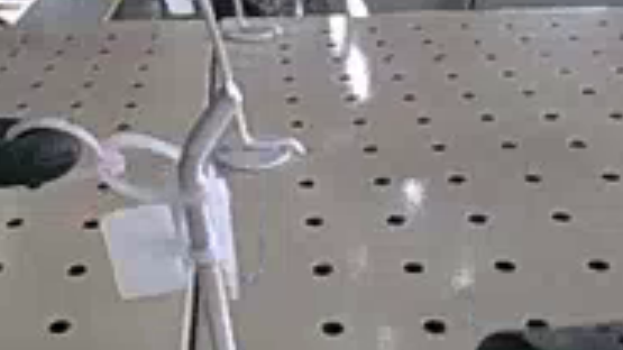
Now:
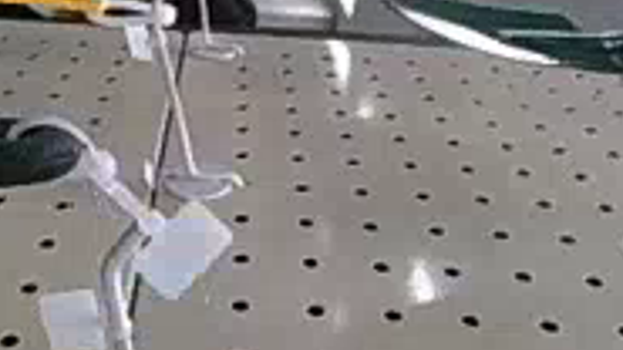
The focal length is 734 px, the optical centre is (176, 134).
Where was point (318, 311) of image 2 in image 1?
[415, 268]
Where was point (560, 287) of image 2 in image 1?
out of view
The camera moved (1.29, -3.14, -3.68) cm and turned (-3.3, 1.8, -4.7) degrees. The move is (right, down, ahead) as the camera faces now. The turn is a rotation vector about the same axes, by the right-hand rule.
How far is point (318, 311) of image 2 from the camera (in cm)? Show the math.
Match in image 1: (415, 268)
Lens distortion: small
With the camera's turn undone = (415, 268) rotated by (3.3, -1.8, 4.7) degrees = (378, 241)
Parallax in y = 241 - 311 = -70 px
Pixels from centre = 241 - 134 = 107 px
Depth = (focal length × move down - pixels from centre × move ahead) / parallax = (734 × (-3.14) - 107 × (-3.68)) / (-70) = (-2304.76 - (-393.76)) / (-70) = -1911 / (-70) = 27.3 cm
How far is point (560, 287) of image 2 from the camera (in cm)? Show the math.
Match in image 1: out of view, so can't triangulate
Depth ≈ 29.5 cm
